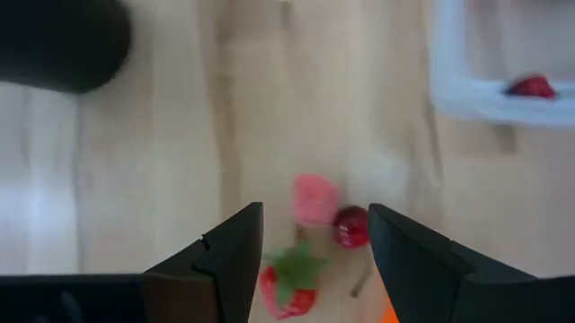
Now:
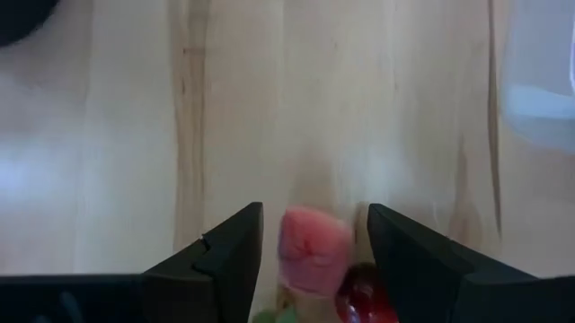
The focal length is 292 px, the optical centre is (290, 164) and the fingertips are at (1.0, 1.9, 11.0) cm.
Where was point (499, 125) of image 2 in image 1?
[435, 116]
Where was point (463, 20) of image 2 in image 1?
[405, 38]
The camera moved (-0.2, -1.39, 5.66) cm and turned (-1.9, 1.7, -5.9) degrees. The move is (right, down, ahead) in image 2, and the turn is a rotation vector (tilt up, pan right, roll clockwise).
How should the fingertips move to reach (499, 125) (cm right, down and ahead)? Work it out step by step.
Match in image 1: (435, 116)
Lens distortion: small
Without the rotation = (435, 116) rotated by (1.9, -1.7, 5.9) degrees = (430, 121)
Shift in x = 430 − 499 = -69 px
Pixels from centre = 430 − 290 = 140 px
Depth = (focal length × move right − pixels from centre × move ahead) / shift = (292 × (-0.2) − 140 × 5.66) / (-69) = (-58.4 − 792.4) / (-69) = -850.8 / (-69) = 12.3 cm
Right of the camera = (x − centre x) × depth / focal length = (499 − 290) × 12.3 / 292 = 8.8 cm
Down from the camera = (y − centre y) × depth / focal length = (125 − 164) × 12.3 / 292 = -1.6 cm
Offset = (right, down, depth) − fingertips = (8.8, -1.6, 12.3) − (1.0, 1.9, 11.0) = (7.8, -3.5, 1.3) cm
Between the fingers? no
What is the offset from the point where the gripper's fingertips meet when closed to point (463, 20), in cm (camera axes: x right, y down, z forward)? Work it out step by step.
Match in image 1: (405, 38)
Lens distortion: small
Without the rotation = (405, 38) rotated by (1.9, -1.7, 5.9) degrees = (409, 40)
Shift in x = 409 − 463 = -54 px
Pixels from centre = 409 − 290 = 119 px
Depth = (focal length × move right − pixels from centre × move ahead) / shift = (292 × (-0.2) − 119 × 5.66) / (-54) = (-58.4 − 673.54) / (-54) = -731.94 / (-54) = 13.6 cm
Right of the camera ≈ 8.2 cm
Down from the camera ≈ -6.8 cm
Offset = (right, down, depth) − fingertips = (8.2, -6.8, 13.6) − (1.0, 1.9, 11.0) = (7.2, -8.7, 2.6) cm
Between the fingers? no
